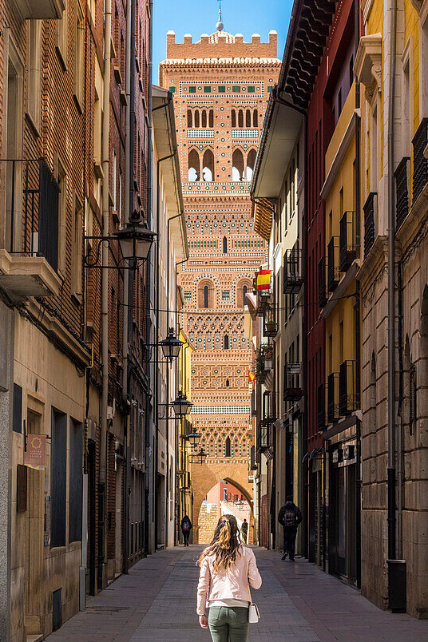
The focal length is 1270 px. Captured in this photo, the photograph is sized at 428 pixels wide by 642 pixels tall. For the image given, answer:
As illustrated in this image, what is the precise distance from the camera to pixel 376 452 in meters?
21.1

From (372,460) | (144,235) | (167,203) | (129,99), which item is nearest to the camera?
(144,235)

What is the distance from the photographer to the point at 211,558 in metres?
9.65

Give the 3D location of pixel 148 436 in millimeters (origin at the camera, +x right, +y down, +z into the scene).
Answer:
(-1869, 3314, 36518)

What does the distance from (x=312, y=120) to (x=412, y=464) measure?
19.4m

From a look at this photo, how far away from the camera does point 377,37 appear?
70.8 feet

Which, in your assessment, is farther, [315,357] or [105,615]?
[315,357]

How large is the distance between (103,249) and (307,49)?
1269 centimetres

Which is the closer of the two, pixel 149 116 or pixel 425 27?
pixel 425 27

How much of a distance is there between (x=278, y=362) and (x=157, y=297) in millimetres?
6279

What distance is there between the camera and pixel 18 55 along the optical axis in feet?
44.6

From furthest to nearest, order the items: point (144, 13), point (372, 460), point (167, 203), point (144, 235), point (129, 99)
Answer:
1. point (167, 203)
2. point (144, 13)
3. point (129, 99)
4. point (372, 460)
5. point (144, 235)

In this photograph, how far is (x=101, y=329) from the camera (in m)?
23.7

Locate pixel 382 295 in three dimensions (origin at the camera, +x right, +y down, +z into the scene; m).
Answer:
(2.71, -0.42, 20.35)

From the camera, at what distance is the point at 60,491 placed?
56.8 ft

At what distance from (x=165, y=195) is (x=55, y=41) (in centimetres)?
3756

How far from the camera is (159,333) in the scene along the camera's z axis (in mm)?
48585

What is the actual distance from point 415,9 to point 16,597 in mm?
10150

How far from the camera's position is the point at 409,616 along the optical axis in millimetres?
17832

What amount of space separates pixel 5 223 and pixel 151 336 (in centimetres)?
3079

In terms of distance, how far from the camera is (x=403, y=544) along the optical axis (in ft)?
61.4

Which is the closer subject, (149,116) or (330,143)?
(330,143)

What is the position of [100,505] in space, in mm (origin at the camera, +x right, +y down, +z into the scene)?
(-2119, 3428, 23674)
